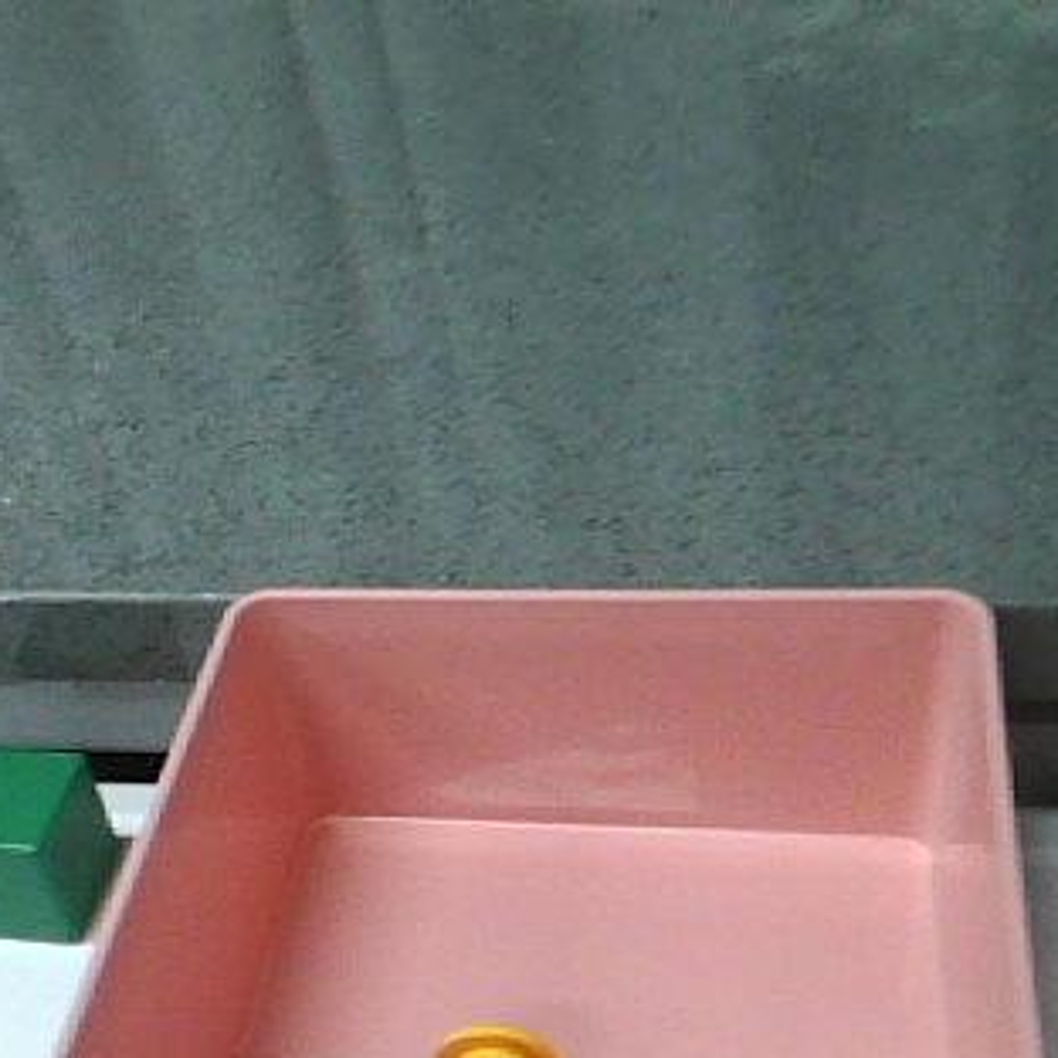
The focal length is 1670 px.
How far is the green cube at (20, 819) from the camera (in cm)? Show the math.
Real size ~ 6.7 cm
Opposite edges: (10, 938), (26, 752)
Apparent size = sqrt((26 - 10)**2 + (938 - 752)**2) = 187 px
Depth = focal length * real size / apparent size = 1670 * 6.7 / 187 = 59.8 cm
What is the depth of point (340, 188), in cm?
81.0
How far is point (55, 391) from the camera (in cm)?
69.9
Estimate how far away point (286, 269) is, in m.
0.755
